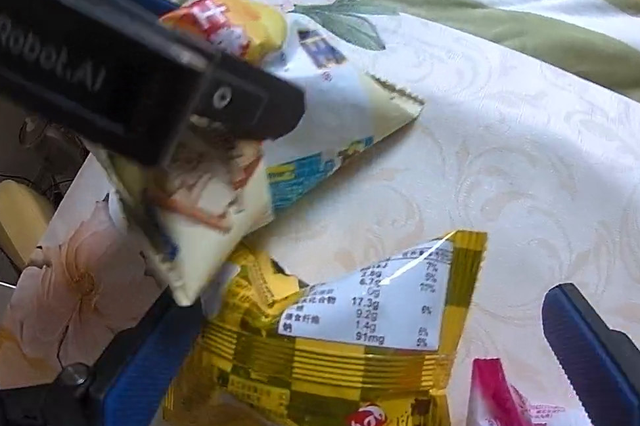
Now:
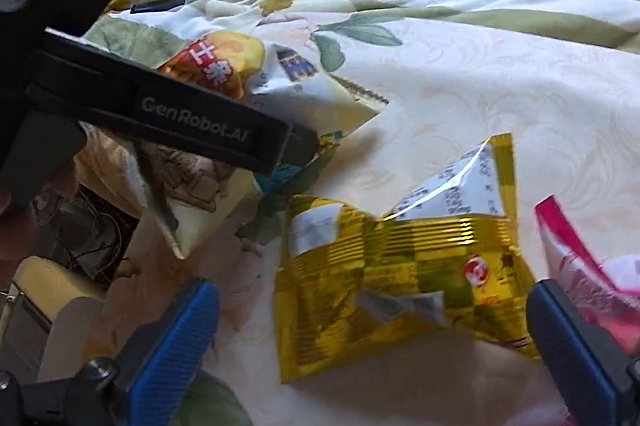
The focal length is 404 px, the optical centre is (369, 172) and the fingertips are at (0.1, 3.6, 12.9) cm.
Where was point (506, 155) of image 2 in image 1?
[470, 263]
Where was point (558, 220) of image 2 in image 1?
[497, 380]
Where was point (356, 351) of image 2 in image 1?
out of view
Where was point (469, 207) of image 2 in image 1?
[384, 337]
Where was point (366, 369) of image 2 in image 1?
out of view
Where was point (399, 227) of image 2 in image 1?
[280, 343]
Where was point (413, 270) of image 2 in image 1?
[285, 399]
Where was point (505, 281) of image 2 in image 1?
out of view
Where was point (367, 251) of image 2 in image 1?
[237, 355]
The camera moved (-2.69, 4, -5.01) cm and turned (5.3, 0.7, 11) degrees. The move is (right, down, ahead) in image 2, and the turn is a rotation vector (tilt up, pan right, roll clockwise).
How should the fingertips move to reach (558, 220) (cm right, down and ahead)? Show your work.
Match in image 1: (497, 380)
Lens distortion: too large to triangulate
Estimated depth ≈ 13.3 cm
Right of the camera ≈ 6.8 cm
Down from the camera ≈ 1.7 cm
Offset = (right, down, depth) - fingertips = (6.8, 1.7, 13.3) - (0.1, 3.6, 12.9) = (6.7, -1.9, 0.4) cm
Would the fingertips close on that exact spot? no
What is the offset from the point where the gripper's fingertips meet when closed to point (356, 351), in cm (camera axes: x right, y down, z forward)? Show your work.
Match in image 1: out of view, so can't triangulate
Estimated depth ≈ 16.2 cm
Right of the camera ≈ -0.6 cm
Down from the camera ≈ 7.7 cm
Offset = (right, down, depth) - fingertips = (-0.6, 7.7, 16.2) - (0.1, 3.6, 12.9) = (-0.7, 4.1, 3.3) cm
Would the fingertips close on that exact spot? no
